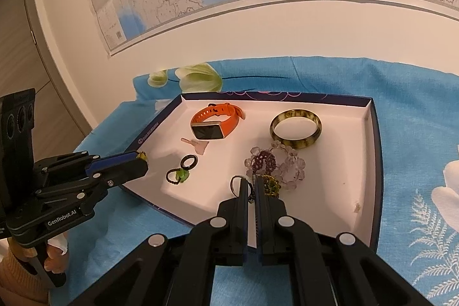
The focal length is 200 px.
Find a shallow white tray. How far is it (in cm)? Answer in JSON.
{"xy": [338, 196], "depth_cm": 15.5}
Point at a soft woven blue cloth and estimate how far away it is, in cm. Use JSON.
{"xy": [418, 130], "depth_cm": 17.3}
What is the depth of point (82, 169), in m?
0.140
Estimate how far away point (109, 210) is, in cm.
19.9
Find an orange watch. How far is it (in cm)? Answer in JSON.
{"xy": [204, 130], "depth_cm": 24.4}
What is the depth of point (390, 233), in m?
0.114
